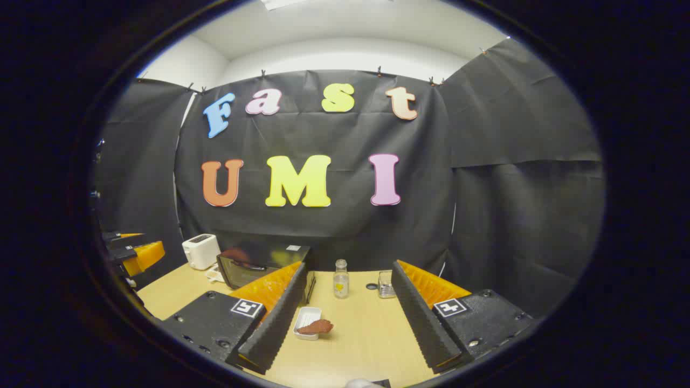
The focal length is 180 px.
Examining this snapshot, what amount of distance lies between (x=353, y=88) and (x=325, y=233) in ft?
3.313

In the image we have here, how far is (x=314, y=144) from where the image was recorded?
0.898 m

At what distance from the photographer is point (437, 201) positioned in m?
0.911

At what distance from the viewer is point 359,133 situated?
0.901 m

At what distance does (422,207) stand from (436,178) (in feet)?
0.714

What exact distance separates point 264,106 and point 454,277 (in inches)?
66.10

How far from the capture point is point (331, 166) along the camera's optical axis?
2.975ft

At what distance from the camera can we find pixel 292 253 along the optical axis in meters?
0.618

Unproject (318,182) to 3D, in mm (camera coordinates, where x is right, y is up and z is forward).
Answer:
(-145, 97, 903)

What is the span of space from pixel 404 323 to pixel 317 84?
1.407 meters

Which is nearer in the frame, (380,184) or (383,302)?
(383,302)

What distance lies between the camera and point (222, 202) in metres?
0.862

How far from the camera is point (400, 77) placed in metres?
0.876

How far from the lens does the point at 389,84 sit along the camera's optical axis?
2.906 ft

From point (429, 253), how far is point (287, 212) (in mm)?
888

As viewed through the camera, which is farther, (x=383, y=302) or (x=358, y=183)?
(x=358, y=183)

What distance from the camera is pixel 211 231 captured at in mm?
860

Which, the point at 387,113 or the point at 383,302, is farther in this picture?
the point at 387,113

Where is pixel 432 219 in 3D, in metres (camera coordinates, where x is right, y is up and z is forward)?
(0.504, -0.136, 0.916)

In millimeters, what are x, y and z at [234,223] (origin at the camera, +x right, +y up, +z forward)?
(-666, -168, 868)

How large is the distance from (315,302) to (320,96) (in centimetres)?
119.3
